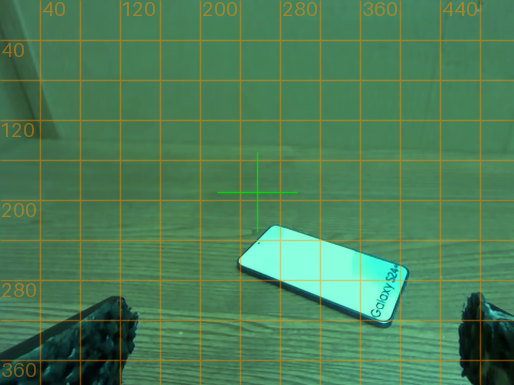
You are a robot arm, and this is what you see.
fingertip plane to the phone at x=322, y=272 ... 19.9 cm
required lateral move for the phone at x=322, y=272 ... right
